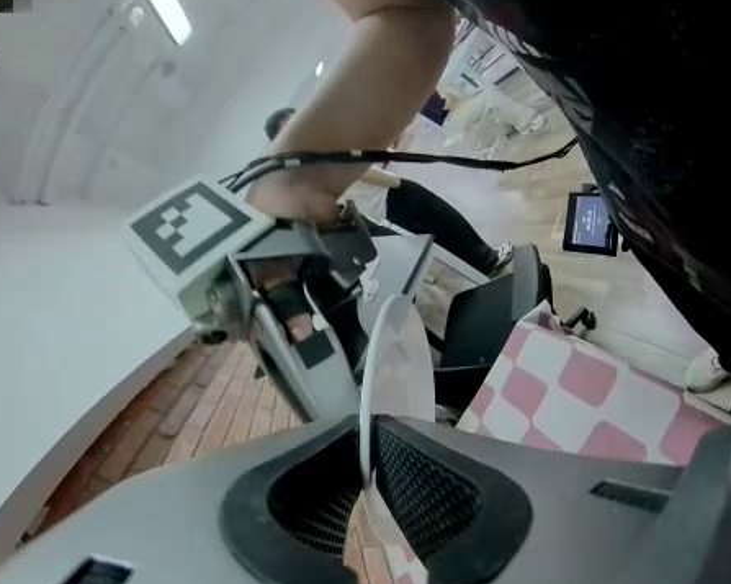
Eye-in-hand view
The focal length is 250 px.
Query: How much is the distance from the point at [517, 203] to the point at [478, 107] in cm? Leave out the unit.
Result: 104
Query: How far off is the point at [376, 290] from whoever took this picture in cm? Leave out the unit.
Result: 128
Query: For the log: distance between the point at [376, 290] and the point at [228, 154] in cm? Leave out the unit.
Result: 242
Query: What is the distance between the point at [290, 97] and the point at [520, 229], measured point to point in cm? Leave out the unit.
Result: 282
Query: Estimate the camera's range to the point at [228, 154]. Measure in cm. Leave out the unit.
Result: 233
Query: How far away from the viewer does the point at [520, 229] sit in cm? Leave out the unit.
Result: 149
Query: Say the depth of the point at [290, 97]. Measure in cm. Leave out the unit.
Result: 239
